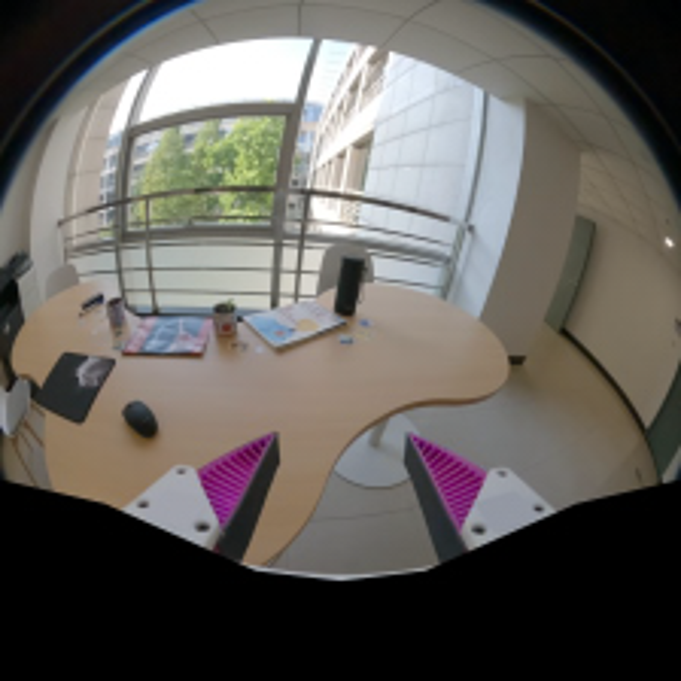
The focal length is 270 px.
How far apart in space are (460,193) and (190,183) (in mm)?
2318

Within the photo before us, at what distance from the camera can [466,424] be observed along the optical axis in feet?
5.341

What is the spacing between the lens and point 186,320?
2.489 feet

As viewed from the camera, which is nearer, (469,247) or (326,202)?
(326,202)

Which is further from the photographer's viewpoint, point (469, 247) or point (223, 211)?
point (469, 247)

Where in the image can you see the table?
(366, 360)

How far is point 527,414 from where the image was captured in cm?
176.1

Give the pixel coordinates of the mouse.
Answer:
(141, 418)

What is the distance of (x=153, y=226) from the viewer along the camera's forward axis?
1.607 m

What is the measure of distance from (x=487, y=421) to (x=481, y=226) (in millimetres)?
1549

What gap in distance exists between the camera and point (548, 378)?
2.277 meters

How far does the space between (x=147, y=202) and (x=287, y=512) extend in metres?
2.249

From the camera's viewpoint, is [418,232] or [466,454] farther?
[418,232]

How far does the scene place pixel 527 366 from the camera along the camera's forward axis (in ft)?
7.967

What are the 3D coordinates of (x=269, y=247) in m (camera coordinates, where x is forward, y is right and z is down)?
(1.932, -0.559, -0.713)

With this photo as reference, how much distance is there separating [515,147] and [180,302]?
3070 millimetres

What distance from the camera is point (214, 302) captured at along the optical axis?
2.082m

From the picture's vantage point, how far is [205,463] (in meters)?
0.398

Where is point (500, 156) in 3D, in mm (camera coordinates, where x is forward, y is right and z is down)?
(1438, 1282, -1476)
